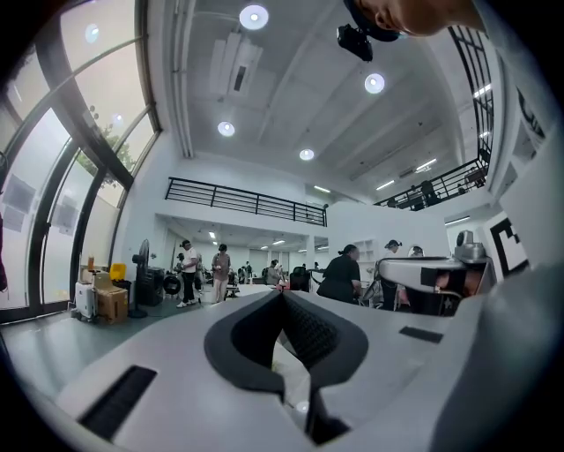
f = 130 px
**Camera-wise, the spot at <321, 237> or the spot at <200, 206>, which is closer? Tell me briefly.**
Should be the spot at <200, 206>.

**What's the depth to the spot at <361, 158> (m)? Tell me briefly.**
5.23 m, roughly.

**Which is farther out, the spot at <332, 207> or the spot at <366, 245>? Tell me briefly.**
Farther: the spot at <332, 207>

